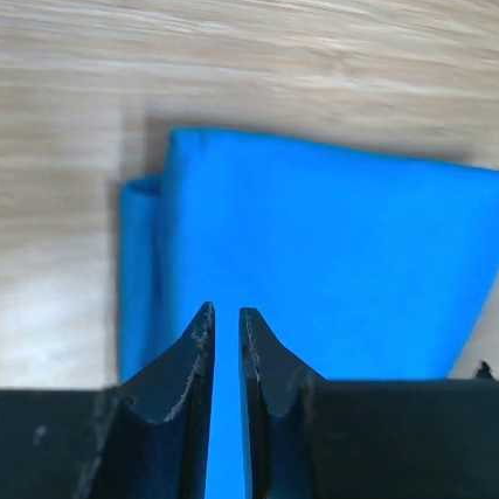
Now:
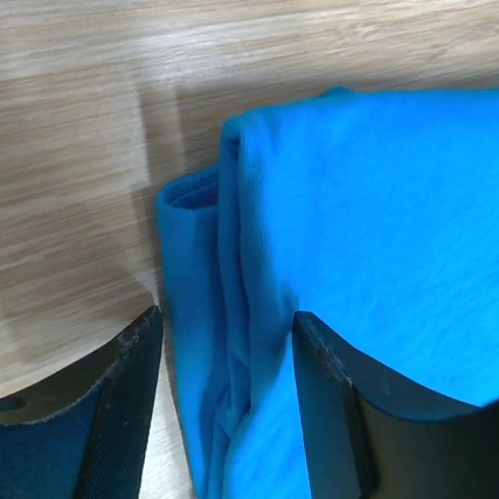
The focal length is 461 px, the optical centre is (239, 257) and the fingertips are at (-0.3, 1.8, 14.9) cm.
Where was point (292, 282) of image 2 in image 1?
[205, 258]
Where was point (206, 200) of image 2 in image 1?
[154, 190]
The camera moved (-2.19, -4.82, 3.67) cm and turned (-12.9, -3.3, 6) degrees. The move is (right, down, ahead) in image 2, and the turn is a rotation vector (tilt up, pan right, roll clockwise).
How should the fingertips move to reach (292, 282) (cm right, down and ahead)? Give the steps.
Match in image 1: (205, 258)
Lens distortion: small
With the camera's turn undone = (205, 258) rotated by (12.9, 3.3, -6) degrees = (226, 155)
Disparity in y = 155 - 282 = -127 px
Pixels from centre = 155 - 257 = -102 px
Depth = (focal length * move down - pixels from centre * move ahead) / disparity = (461 * (-4.82) - (-102) * 3.67) / (-127) = (-2222.02 - (-374.34)) / (-127) = -1847.68 / (-127) = 14.5 cm
Right of the camera = (x - centre x) * depth / focal length = (292 - 239) * 14.5 / 461 = 1.7 cm
Down from the camera = (y - centre y) * depth / focal length = (282 - 257) * 14.5 / 461 = 0.8 cm
From the fingertips = (right, down, depth) - fingertips = (1.7, 0.8, 14.5) - (-0.3, 1.8, 14.9) = (2.0, -1.0, -0.4) cm
Between the fingers? maybe
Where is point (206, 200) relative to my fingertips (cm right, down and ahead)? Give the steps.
Match in image 1: (154, 190)
Lens distortion: small
With the camera's turn undone = (154, 190) rotated by (12.9, 3.3, -6) degrees = (165, 88)
Disparity in y = 88 - 200 = -112 px
Pixels from centre = 88 - 257 = -169 px
Depth = (focal length * move down - pixels from centre * move ahead) / disparity = (461 * (-4.82) - (-169) * 3.67) / (-112) = (-2222.02 - (-620.23)) / (-112) = -1601.79 / (-112) = 14.3 cm
Right of the camera = (x - centre x) * depth / focal length = (206 - 239) * 14.3 / 461 = -1.0 cm
Down from the camera = (y - centre y) * depth / focal length = (200 - 257) * 14.3 / 461 = -1.8 cm
From the fingertips = (right, down, depth) - fingertips = (-1.0, -1.8, 14.3) - (-0.3, 1.8, 14.9) = (-0.7, -3.6, -0.6) cm
Between the fingers? no
